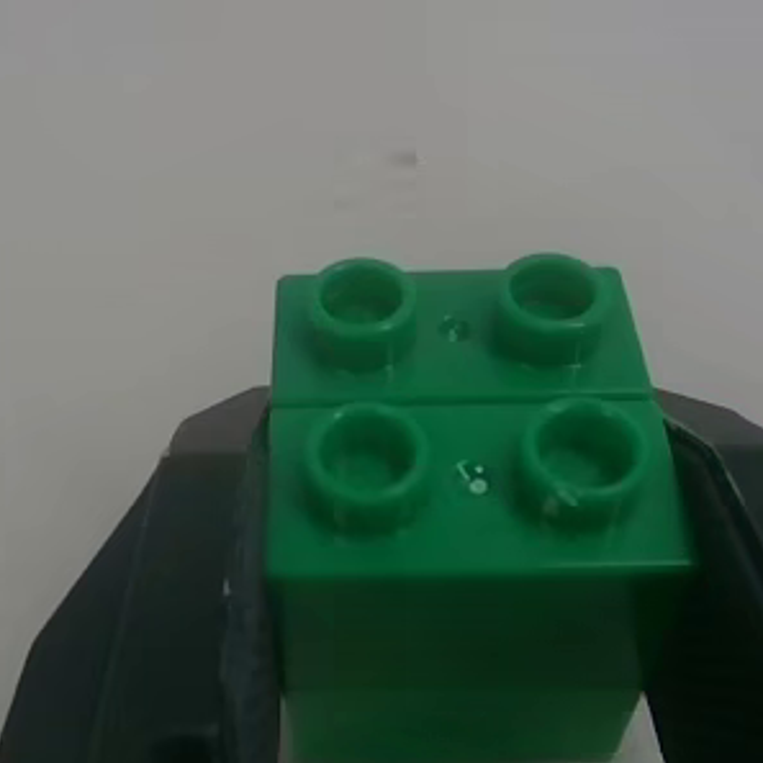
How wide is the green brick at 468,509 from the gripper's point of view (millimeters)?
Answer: The green brick at 468,509: about 29 millimeters.
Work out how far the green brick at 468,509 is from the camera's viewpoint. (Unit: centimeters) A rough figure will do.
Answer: Depth: 7 centimeters.
